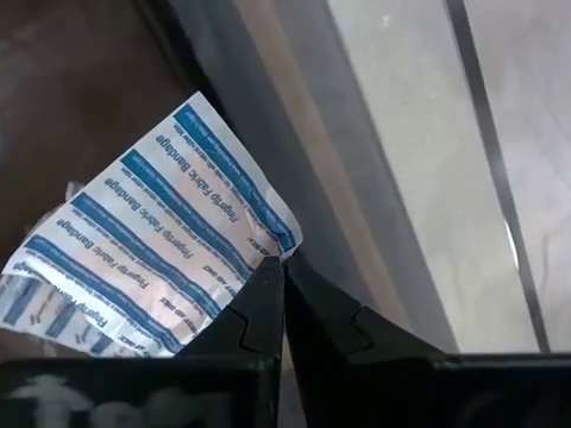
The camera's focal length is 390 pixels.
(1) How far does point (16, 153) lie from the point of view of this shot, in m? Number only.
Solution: 0.118
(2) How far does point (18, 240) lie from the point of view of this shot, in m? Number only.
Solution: 0.123
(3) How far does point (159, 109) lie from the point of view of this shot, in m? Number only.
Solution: 0.136
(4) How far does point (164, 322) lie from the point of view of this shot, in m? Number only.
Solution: 0.132
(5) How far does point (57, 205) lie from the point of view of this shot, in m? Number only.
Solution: 0.127
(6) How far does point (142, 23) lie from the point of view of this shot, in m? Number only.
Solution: 0.128
